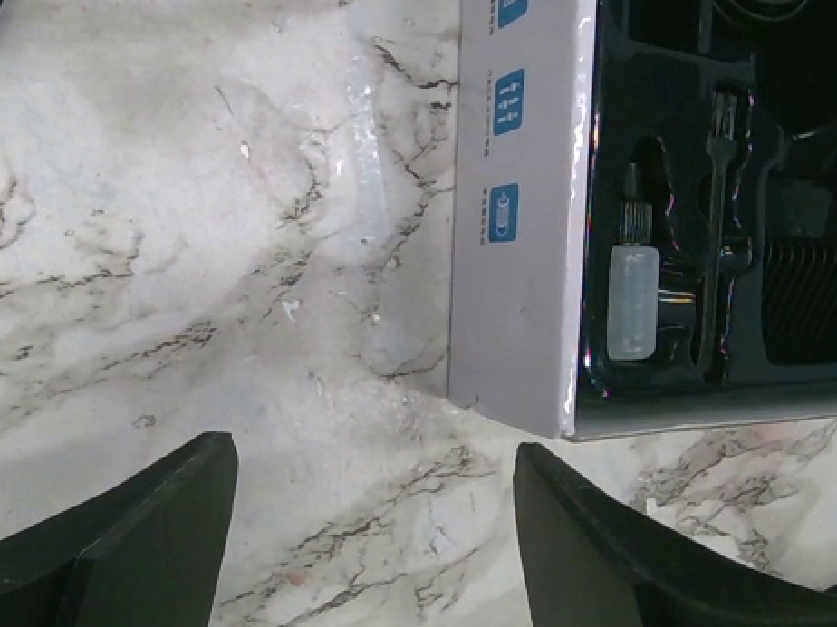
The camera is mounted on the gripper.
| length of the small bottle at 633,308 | 50mm |
